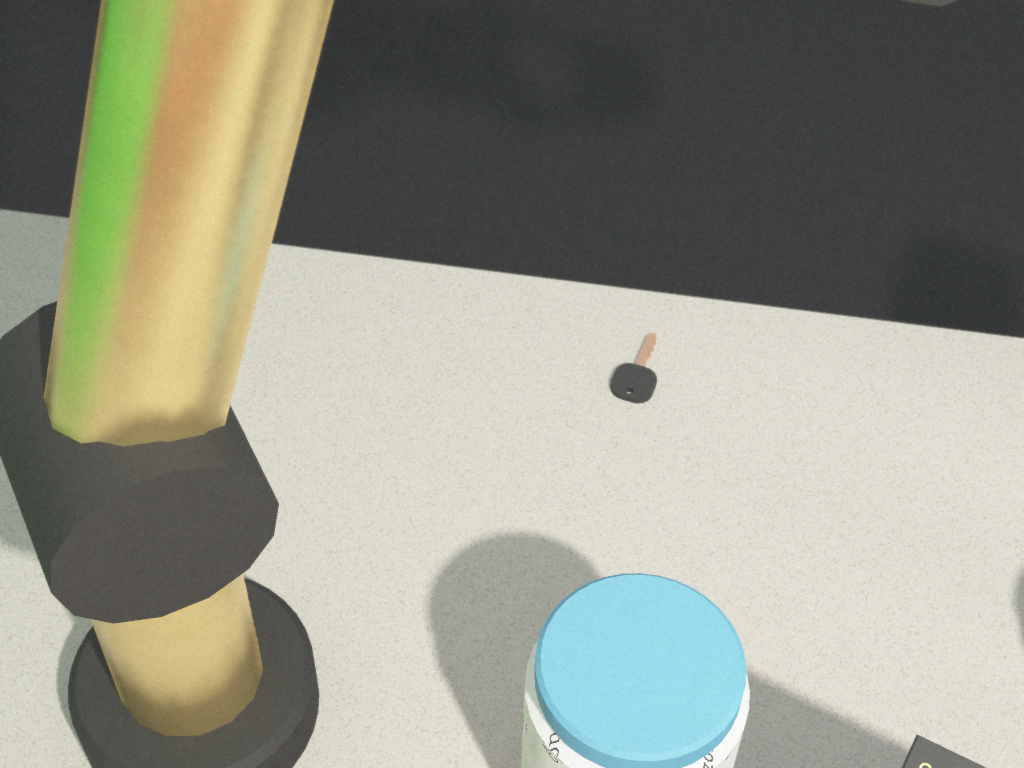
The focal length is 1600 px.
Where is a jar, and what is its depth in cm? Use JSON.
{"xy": [635, 680], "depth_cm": 59.1}
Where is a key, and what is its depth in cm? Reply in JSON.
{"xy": [636, 377], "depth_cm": 84.5}
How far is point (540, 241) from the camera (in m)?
1.905
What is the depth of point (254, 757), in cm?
67.4
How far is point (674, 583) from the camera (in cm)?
61.7
